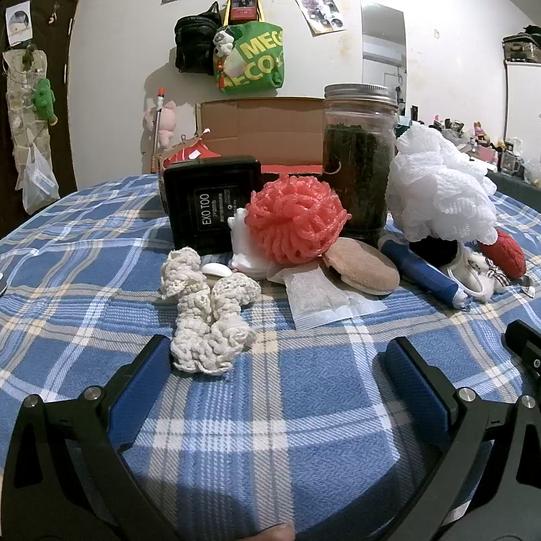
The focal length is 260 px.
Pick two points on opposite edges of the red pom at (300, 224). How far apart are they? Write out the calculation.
True span ≈ 4.9 cm
Edge pixels: (271, 182), (320, 253)
Apparent span = sqrt((320 - 271)^2 + (253 - 182)^2) = 86 px
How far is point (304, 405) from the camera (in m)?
0.088
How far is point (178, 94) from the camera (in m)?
1.059
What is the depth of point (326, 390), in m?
0.094
